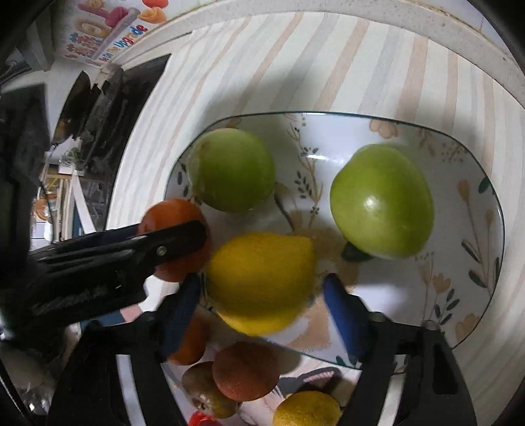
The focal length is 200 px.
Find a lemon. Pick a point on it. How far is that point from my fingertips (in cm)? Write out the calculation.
Where the fingertips would meet: at (262, 279), depth: about 12.9 cm
Lemon: at (261, 282), depth: about 9.1 cm
Forward = object depth - fingertip depth = 9.1 - 12.9 = -3.8 cm
Right of the fingertips: about -0.1 cm
Down from the fingertips: about -0.9 cm
Straight-line distance = sqrt(forward^2 + right^2 + down^2) = sqrt((-3.8)^2 + (-0.1)^2 + (-0.9)^2) = 3.9 cm
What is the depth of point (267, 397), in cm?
15.7
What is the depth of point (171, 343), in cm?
7.0
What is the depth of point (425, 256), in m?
0.099
